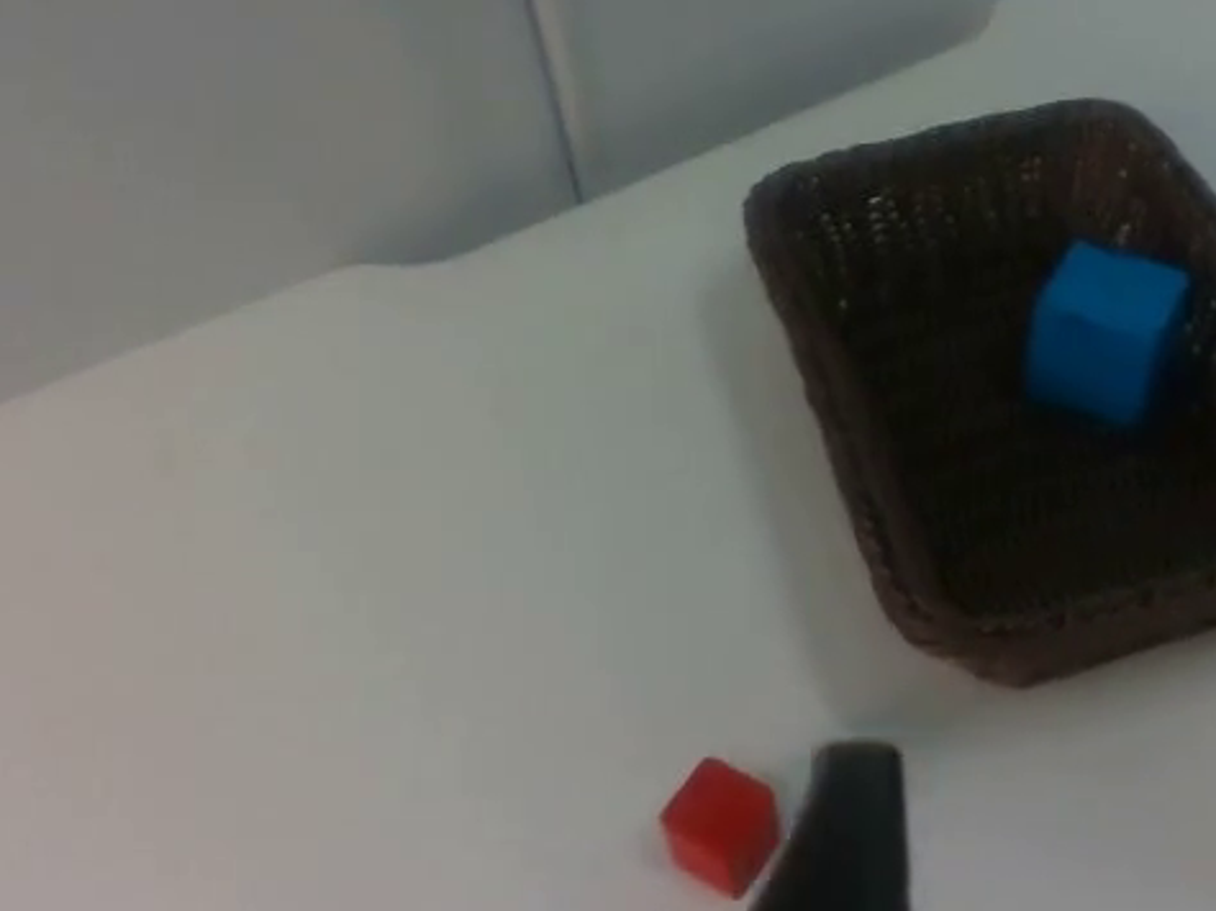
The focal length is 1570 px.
The vertical direction in the picture that takes the basket at column 1042, row 542 to the red block at column 722, row 830 is down.
Moving the red block at column 722, row 830 over to the basket at column 1042, row 542 requires a horizontal shift in the frame to the right.
